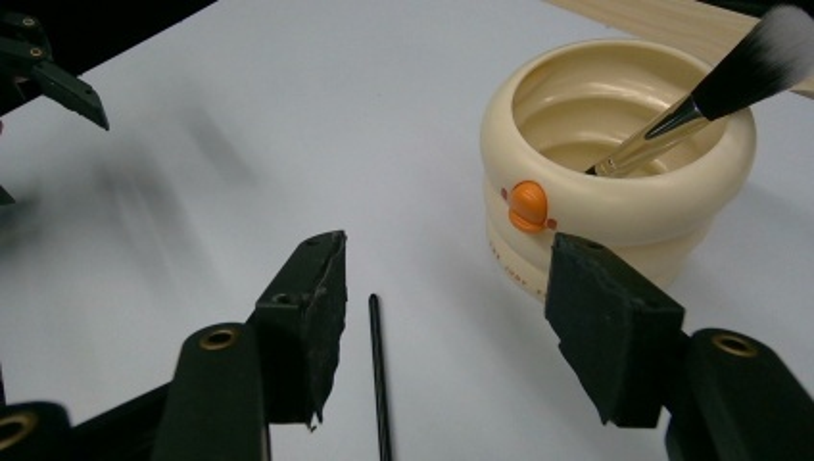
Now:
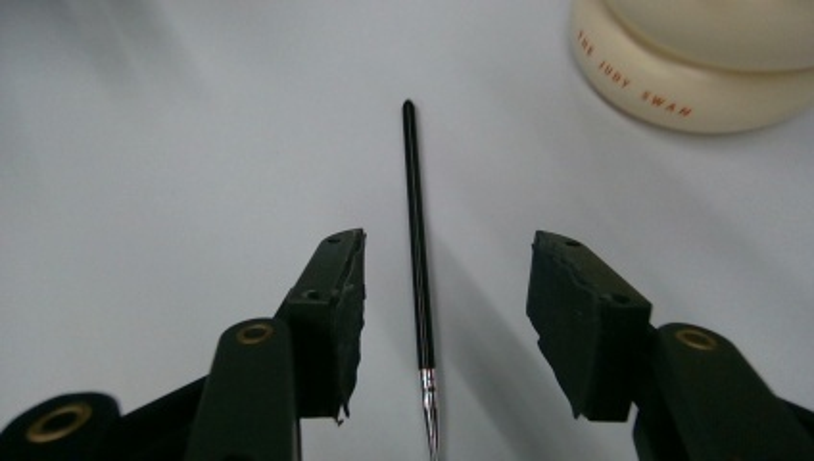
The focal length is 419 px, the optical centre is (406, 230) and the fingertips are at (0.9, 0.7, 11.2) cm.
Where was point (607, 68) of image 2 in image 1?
[511, 270]
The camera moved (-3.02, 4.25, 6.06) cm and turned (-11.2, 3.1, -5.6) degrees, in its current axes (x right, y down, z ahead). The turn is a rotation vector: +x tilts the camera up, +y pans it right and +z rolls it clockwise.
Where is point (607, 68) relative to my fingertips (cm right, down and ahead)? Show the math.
Match in image 1: (511, 270)
Lens distortion: small
With the camera's turn undone = (511, 270) rotated by (11.2, -3.1, 5.6) degrees = (487, 197)
Shift in y = 197 - 68 = 129 px
Pixels from centre = 197 - 230 = -33 px
Depth = (focal length · move down - pixels from centre · move ahead) / shift = (419 · 4.25 - (-33) · 6.06) / 129 = (1780.75 - (-199.98)) / 129 = 1980.73 / 129 = 15.4 cm
Right of the camera = (x - centre x) · depth / focal length = (607 - 406) · 15.4 / 419 = 7.4 cm
Down from the camera = (y - centre y) · depth / focal length = (68 - 230) · 15.4 / 419 = -6.0 cm
Offset = (right, down, depth) - fingertips = (7.4, -6.0, 15.4) - (0.9, 0.7, 11.2) = (6.5, -6.7, 4.2) cm
Between the fingers? no
